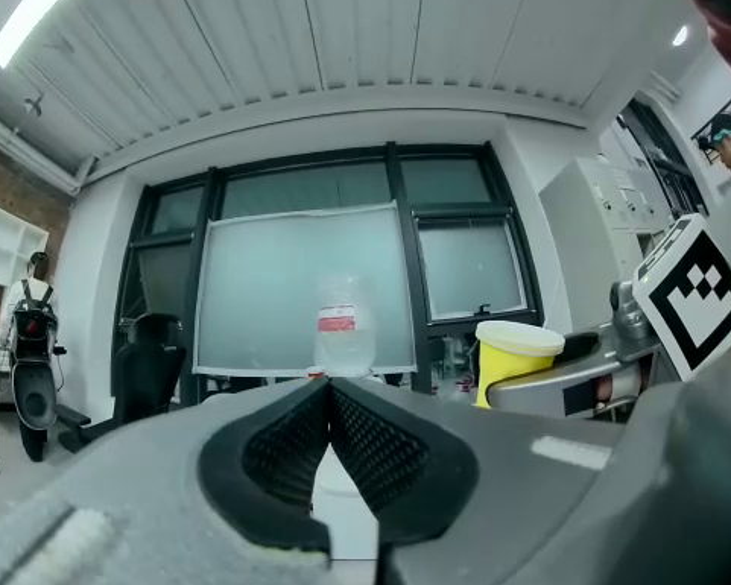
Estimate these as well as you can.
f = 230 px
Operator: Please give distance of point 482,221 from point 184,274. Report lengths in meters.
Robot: around 2.484 m
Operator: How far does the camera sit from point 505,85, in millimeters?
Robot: around 1413 mm
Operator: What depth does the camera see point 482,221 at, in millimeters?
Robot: around 1712 mm
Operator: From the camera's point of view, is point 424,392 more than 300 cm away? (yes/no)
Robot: no
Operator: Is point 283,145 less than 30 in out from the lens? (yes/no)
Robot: no
